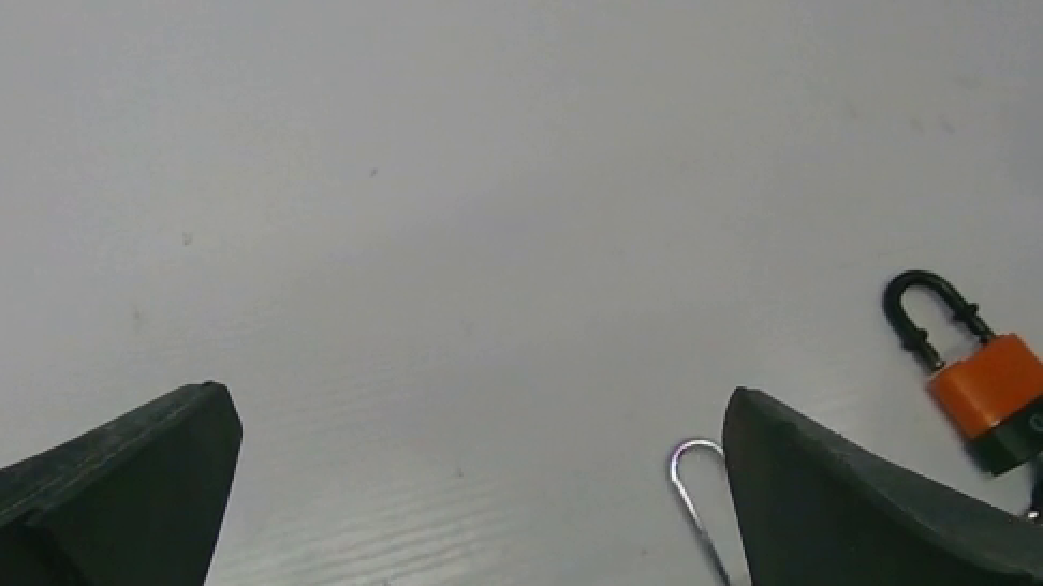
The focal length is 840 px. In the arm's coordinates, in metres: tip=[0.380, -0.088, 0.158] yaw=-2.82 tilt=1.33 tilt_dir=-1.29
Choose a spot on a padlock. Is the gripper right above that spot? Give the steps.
Padlock: pixel (1011, 408)
Where the gripper would land: (426, 541)
Gap right in the image ~ 0.215 m
Gap up in the image ~ 0.051 m
Image right, in the arm's axes = (cos(yaw), sin(yaw)) = (cos(-2.82), sin(-2.82)) = (-0.949, -0.316)
Image up, in the arm's axes = (-sin(yaw), cos(yaw)) = (0.316, -0.949)
Move = gap right * image right + gap up * image up = 0.215 * (-0.949, -0.316) + 0.051 * (0.316, -0.949) = (-0.188, -0.116) m
Target = tip + move = (0.380, -0.088) + (-0.188, -0.116) = (0.192, -0.204) m
Length of the move = sqrt((-0.188)**2 + (-0.116)**2) = 0.221 m
Lined up (within 0.02 m)? 0.221 >= 0.02, so no
